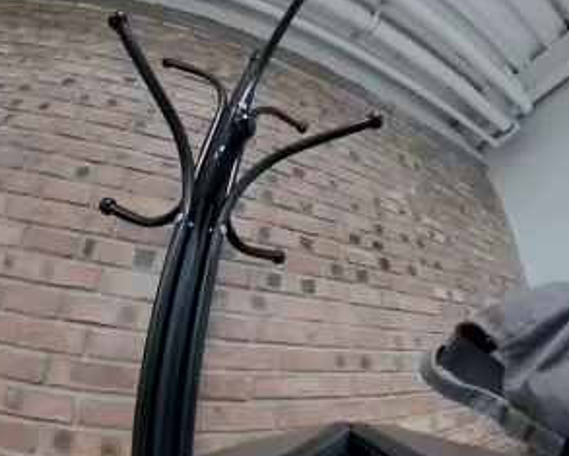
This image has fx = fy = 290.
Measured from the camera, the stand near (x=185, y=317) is 10.5 inches away.
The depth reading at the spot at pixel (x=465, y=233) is 44.2 inches.
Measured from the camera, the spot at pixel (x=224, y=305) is 23.6 inches away.
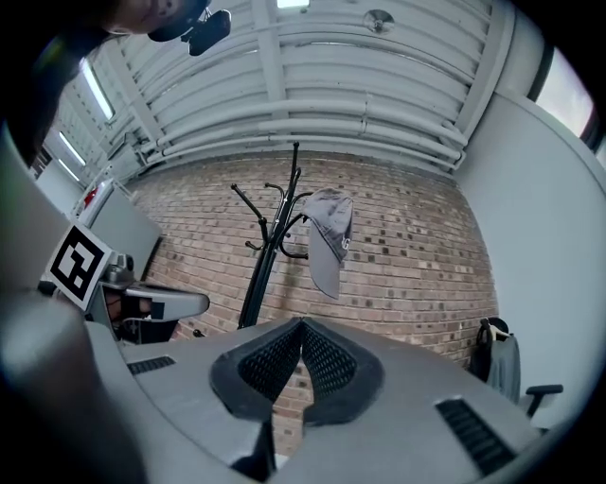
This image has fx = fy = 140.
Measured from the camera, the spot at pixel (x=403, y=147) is 39.3 inches away.
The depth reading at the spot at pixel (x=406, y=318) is 22.9 inches.
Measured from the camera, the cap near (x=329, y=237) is 10.3 inches away.
